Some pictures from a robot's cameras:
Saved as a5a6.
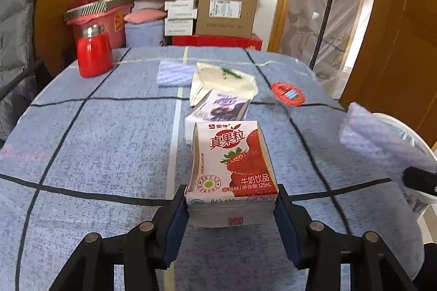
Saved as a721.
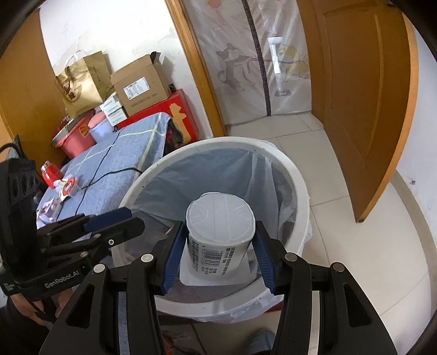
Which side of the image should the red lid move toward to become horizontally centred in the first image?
left
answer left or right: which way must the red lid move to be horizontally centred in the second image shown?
right
